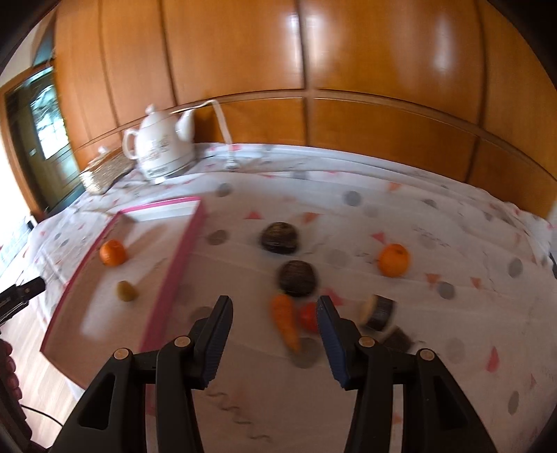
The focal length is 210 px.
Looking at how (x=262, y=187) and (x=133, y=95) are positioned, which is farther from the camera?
(x=133, y=95)

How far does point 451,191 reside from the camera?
31.5 centimetres

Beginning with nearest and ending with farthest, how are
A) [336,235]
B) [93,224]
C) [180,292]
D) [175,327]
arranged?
[175,327]
[180,292]
[336,235]
[93,224]

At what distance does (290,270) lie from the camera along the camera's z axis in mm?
208

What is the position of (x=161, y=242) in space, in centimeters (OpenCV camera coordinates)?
(-16.2, -0.1, 28.0)

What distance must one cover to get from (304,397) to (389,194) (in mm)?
306

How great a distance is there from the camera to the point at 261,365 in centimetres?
15.9

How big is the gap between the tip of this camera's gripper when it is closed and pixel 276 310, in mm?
59

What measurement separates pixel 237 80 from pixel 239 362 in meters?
0.520

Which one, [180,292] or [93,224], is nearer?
[180,292]

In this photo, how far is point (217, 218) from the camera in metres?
0.309

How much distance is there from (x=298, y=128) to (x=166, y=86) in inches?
16.07

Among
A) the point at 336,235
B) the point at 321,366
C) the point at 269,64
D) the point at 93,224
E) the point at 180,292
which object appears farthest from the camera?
the point at 93,224

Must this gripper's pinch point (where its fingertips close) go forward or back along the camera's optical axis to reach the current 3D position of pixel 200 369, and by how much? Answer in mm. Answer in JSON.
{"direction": "back", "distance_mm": 67}

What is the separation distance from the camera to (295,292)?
0.197m

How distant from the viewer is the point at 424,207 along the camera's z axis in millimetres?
279

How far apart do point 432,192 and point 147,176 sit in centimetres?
61.3

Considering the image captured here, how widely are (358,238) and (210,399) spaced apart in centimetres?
24.9

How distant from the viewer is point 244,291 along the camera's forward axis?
0.711 feet

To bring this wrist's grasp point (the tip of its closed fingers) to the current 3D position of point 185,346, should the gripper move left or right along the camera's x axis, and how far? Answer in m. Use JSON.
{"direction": "left", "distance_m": 0.035}

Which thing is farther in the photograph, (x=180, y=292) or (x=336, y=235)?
(x=336, y=235)

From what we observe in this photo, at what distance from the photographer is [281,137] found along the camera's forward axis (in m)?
0.449

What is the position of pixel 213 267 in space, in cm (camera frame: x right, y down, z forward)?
(-7.0, 2.9, 24.1)

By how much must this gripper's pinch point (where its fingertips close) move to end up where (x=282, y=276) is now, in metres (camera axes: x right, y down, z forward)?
(0.007, -0.004, 0.077)

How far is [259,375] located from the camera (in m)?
0.152

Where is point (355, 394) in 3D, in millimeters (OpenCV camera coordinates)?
(66, 122, 132)

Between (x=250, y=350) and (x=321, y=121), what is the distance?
43.0 centimetres
